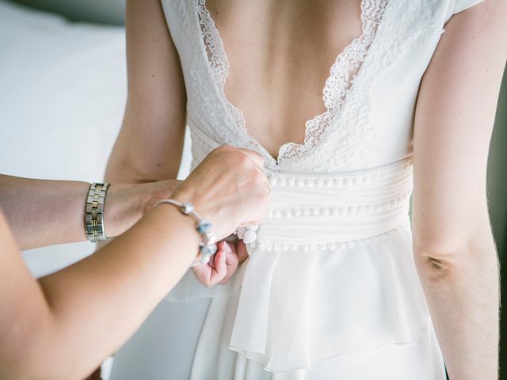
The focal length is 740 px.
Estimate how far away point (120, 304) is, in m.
0.58
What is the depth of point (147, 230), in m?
0.61
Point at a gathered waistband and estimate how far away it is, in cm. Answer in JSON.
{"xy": [328, 204], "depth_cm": 75.8}
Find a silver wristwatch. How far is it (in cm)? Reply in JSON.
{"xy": [96, 212], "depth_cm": 79.0}
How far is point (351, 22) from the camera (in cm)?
68.4
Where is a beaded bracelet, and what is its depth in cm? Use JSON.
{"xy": [200, 229], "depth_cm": 63.8}
